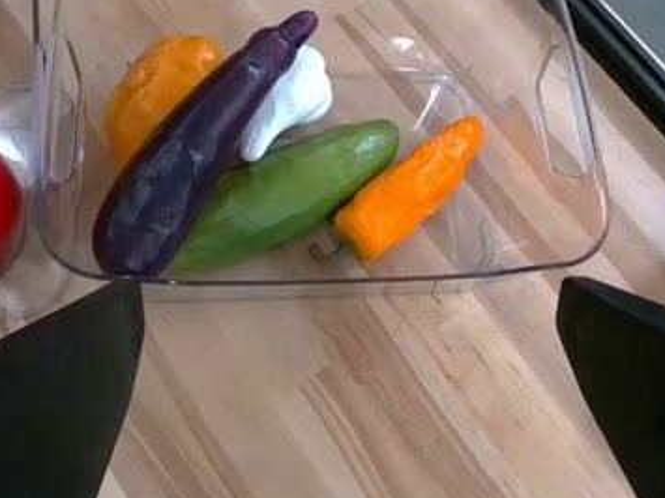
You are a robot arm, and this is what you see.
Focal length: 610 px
[request] Using pixel coordinates with the origin at the top-left corner, does the eggplant have a smaller x value than the carrot?
[reply] yes
[request] Slicing the image top to bottom at a point between the carrot and the eggplant, would the eggplant be in the left or right half?
[reply] left
